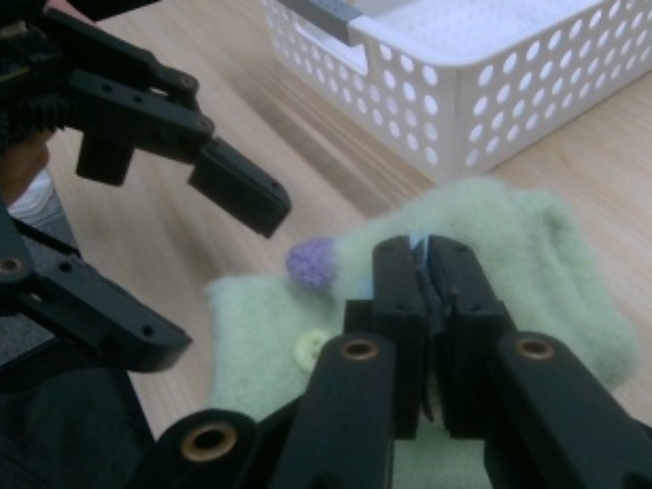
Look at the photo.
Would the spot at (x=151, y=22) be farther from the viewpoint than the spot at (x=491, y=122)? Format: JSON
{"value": true}

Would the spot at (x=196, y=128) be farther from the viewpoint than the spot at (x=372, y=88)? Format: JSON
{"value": false}

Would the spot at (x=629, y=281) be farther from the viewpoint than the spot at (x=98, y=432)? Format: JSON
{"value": false}

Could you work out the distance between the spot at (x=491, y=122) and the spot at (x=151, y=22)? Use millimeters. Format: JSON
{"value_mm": 337}

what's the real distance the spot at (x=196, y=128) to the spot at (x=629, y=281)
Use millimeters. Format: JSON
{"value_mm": 196}

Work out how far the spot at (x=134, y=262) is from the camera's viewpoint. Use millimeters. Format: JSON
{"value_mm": 247}

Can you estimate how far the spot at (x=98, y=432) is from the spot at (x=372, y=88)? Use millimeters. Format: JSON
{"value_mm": 265}

